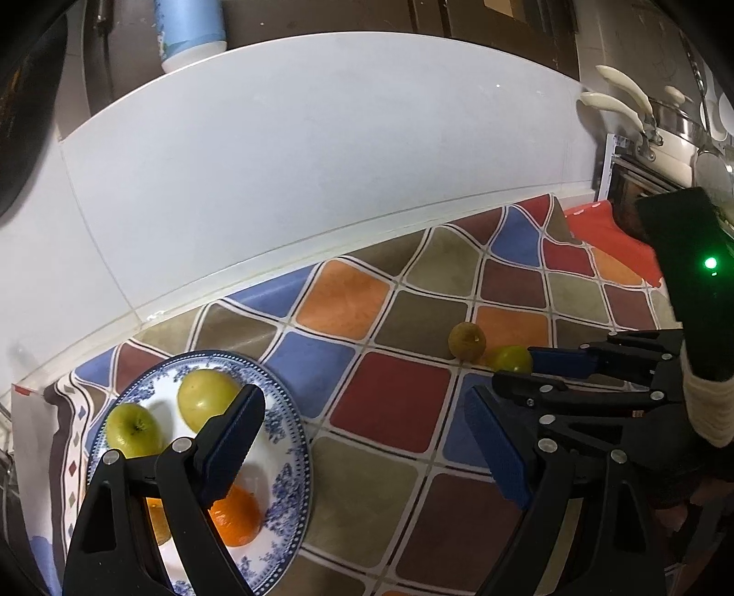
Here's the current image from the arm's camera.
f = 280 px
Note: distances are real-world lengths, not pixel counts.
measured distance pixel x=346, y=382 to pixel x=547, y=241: 309 millimetres
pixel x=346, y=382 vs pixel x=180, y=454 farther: pixel x=346, y=382
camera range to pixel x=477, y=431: 94 millimetres
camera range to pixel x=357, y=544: 114 millimetres
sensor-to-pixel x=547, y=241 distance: 305 millimetres
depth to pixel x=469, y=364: 196 millimetres
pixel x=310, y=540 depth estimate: 116 millimetres
